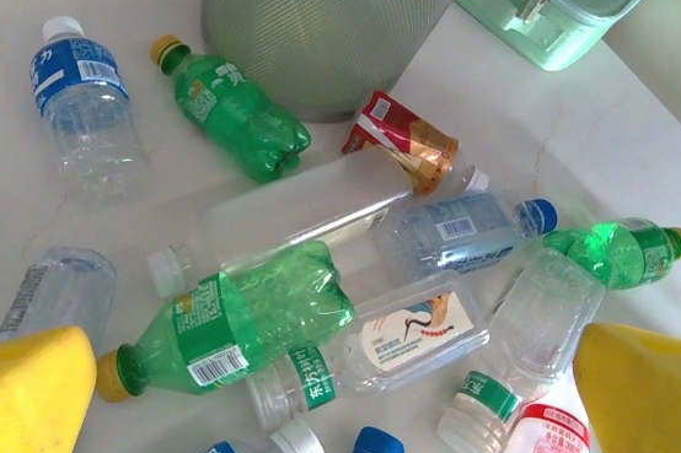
If the photo were flipped vertically, which side would the small green bottle seen at column 628, row 252 be on, right or left? right
Reading this photo right to left, which comes first, the small green bottle seen at column 628, row 252 or the blue-labelled bottle seen at column 462, row 233? the small green bottle
Gripper shoves the blue-labelled bottle seen at column 462, row 233 sideways, camera view: which way does it go, right or left? right
